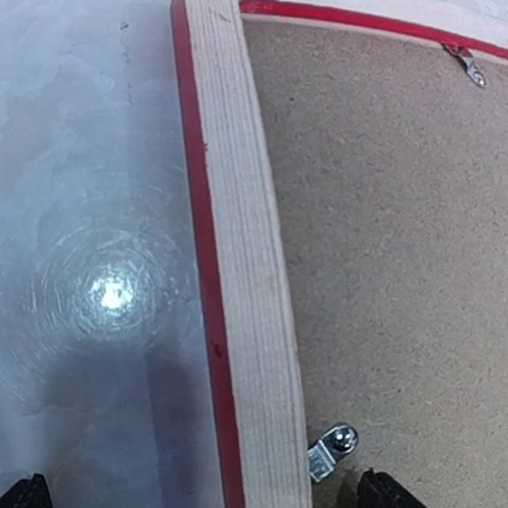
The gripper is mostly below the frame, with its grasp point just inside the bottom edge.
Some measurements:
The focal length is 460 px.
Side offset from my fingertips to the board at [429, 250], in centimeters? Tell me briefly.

From here, 6.3 cm right.

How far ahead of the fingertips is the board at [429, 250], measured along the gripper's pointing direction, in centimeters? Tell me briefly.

Looks like 4.4 cm.

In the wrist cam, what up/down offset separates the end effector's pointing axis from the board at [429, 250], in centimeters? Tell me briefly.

4.3 cm up in the tool frame.

